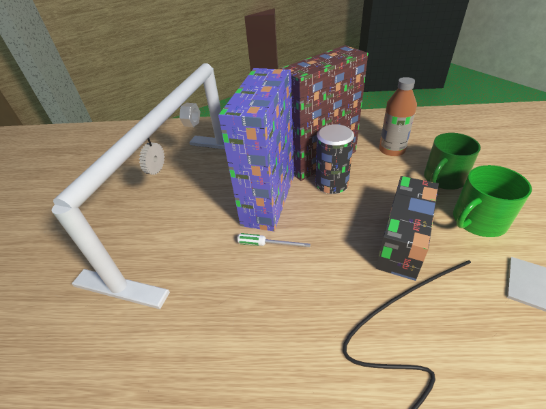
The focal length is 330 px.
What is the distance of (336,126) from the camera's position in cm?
61.4

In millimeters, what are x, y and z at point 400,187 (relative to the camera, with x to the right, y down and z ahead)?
(209, -27, 547)

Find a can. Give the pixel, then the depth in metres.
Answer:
[334,158], 0.598 metres

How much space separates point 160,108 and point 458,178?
1.806 ft

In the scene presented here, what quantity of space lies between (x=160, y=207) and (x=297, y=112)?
12.84 inches

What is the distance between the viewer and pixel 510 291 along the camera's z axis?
1.575 ft

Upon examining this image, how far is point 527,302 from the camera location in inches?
18.37

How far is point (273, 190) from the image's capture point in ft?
1.804

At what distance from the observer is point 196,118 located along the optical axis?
0.641 meters

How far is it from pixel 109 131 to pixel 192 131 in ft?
0.757

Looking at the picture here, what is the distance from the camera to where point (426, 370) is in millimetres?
413

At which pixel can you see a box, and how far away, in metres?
(325, 100), 0.609 metres

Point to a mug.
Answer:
(488, 208)

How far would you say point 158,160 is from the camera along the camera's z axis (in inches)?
22.64

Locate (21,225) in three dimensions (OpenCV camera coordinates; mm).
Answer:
(-494, 41, 658)

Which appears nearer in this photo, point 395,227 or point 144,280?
point 395,227

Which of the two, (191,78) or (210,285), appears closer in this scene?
(210,285)

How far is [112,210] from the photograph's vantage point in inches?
26.38

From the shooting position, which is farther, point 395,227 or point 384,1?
point 384,1

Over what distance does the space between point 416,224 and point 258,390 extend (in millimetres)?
312
